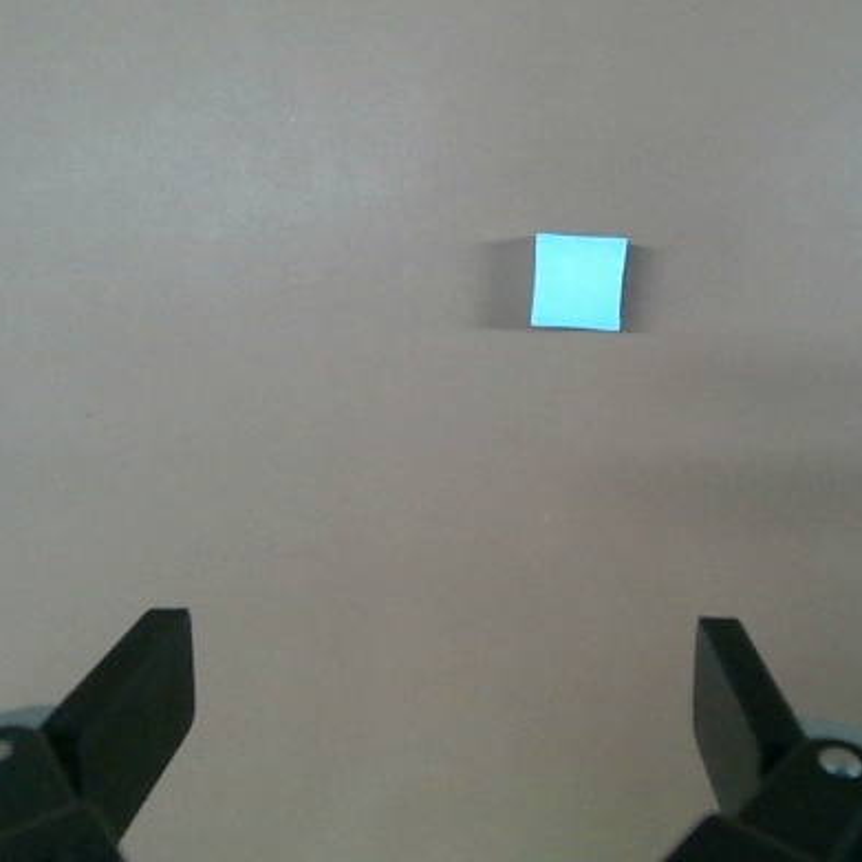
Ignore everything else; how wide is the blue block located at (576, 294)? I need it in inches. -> 2.4
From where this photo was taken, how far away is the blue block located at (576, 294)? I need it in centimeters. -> 56.7
